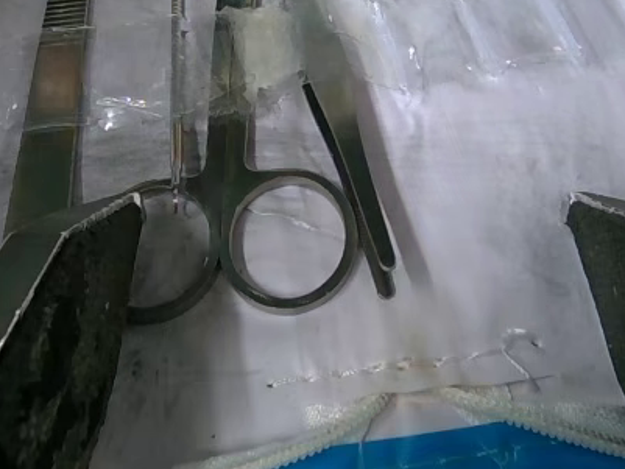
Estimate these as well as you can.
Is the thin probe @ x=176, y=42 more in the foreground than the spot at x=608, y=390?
No

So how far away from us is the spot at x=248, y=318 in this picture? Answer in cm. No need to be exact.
10 cm.

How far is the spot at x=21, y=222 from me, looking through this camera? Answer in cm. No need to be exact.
The depth is 10 cm.

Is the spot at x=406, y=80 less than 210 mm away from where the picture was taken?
Yes

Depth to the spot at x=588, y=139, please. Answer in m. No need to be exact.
It's roughly 0.11 m from the lens.

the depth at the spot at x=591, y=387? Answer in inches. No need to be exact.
That's 4 in.

